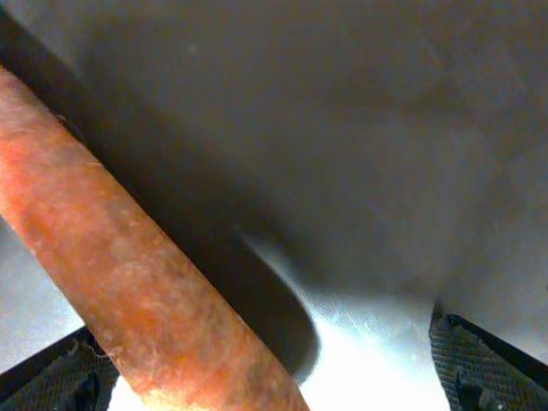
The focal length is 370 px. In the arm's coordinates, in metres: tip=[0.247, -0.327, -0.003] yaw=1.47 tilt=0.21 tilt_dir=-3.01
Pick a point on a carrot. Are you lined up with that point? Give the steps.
Carrot: at (195, 363)
Going straight down, the gripper lands at: (269, 337)
Error right in the image ≈ -0.012 m
Error up in the image ≈ 0.010 m, after correcting for the viewing angle (in raw pixels, the point is below the landing spot)
Image right, in the arm's axes = (cos(yaw), sin(yaw)) = (cos(1.47), sin(1.47)) = (0.101, 0.995)
Image up, in the arm's axes = (-sin(yaw), cos(yaw)) = (-0.995, 0.101)
Move = error right × image right + error up × image up = -0.012 × (0.101, 0.995) + 0.010 × (-0.995, 0.101) = (-0.011, -0.011) m
New position = tip + move = (0.247, -0.327) + (-0.011, -0.011) = (0.236, -0.338) m
Distance to move = √((-0.011)² + (-0.011)²) = 0.016 m
Lined up (within 0.02 m)? 0.016 < 0.02, so yes
